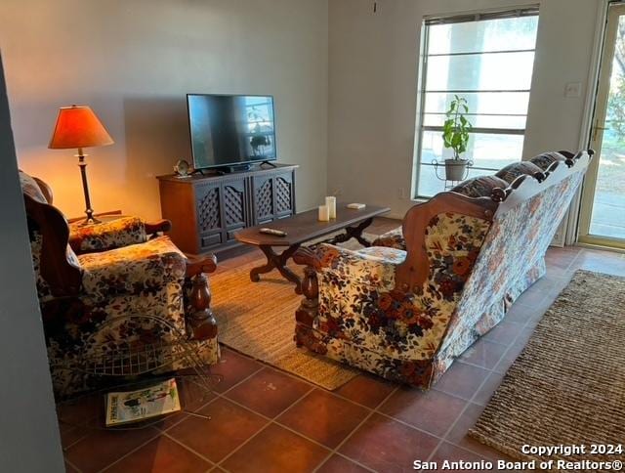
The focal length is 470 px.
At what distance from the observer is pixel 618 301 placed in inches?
127

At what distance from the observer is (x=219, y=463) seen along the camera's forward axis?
5.87 ft

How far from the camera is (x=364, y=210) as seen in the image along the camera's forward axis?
3955 millimetres

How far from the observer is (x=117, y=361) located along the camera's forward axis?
7.23ft

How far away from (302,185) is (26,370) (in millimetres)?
4783

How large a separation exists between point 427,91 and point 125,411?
4.45 meters

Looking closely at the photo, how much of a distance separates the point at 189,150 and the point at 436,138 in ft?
8.81

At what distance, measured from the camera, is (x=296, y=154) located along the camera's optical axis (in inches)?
218

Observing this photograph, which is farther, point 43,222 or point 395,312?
point 395,312

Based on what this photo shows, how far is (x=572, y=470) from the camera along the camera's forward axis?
5.71 feet

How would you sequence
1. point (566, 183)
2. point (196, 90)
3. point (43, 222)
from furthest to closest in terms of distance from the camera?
point (196, 90)
point (566, 183)
point (43, 222)

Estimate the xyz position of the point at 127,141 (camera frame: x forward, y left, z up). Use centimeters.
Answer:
(383, 150, 77)

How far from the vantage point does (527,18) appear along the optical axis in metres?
4.45

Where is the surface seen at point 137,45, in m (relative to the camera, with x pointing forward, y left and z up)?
(3.78, 1.40, 1.52)

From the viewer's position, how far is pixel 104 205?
12.3 ft

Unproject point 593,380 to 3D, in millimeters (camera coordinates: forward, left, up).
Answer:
(2297, -1362, -699)

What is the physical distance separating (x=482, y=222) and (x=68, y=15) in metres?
3.19

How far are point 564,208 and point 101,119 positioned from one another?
11.3ft

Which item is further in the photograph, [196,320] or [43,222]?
[196,320]

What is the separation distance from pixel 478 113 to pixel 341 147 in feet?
5.44

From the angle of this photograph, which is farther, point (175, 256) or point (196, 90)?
point (196, 90)

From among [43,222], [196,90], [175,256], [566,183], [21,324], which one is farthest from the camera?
[196,90]

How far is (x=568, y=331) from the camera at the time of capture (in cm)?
280
